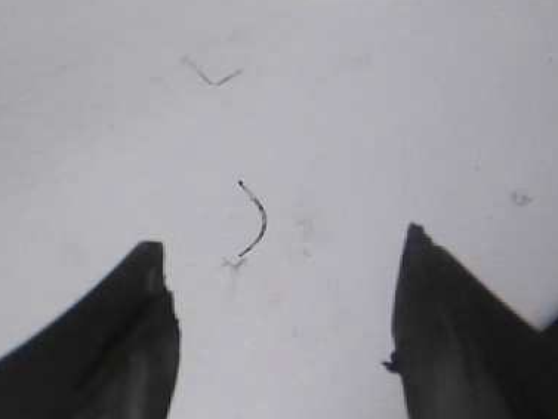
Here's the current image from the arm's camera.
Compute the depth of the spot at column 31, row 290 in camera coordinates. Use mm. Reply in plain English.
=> The range from the camera to the spot at column 31, row 290 is 362mm.
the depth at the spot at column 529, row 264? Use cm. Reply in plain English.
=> In camera coordinates, the spot at column 529, row 264 has a depth of 37cm.
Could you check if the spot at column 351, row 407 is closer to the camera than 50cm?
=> yes
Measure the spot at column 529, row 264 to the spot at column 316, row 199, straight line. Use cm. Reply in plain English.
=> The spot at column 316, row 199 lies at a distance from the spot at column 529, row 264 of about 11cm.
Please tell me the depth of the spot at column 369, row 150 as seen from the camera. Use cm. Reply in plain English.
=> Relative to the camera, the spot at column 369, row 150 sits at a depth of 40cm.
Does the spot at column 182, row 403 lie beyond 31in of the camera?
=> no
